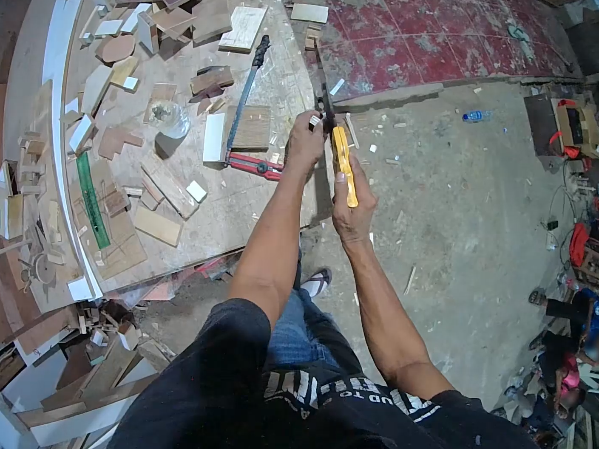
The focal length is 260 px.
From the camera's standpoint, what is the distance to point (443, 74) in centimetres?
108.8

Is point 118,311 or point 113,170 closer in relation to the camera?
point 113,170

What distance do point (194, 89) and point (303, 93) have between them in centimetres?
25.0

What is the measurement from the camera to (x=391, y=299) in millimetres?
388

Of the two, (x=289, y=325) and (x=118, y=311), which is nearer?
(x=289, y=325)

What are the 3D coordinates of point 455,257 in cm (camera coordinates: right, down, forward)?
(94.3, 20.3, 137.9)

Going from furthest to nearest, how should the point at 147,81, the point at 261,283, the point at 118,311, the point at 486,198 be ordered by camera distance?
1. the point at 486,198
2. the point at 118,311
3. the point at 147,81
4. the point at 261,283

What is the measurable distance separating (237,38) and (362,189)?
45.4cm

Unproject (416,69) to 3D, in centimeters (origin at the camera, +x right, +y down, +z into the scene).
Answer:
(58.6, -79.5, 106.7)

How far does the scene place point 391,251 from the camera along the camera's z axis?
4.420 feet

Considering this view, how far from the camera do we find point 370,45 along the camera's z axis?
1045 millimetres

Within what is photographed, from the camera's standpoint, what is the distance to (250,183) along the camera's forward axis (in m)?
0.555

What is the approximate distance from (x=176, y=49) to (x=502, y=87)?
181.1cm

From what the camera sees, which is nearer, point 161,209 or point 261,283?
point 261,283

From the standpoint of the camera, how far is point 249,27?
0.476 m

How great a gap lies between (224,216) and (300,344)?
0.365m

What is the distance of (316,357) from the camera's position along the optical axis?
0.581 meters

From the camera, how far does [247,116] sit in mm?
519

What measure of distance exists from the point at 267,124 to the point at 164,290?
53.5 centimetres

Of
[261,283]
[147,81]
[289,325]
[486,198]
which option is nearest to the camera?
[261,283]

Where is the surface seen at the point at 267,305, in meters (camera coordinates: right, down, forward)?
(-0.038, 0.094, 0.293)

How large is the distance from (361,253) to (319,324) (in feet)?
1.732

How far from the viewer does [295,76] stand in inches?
20.59
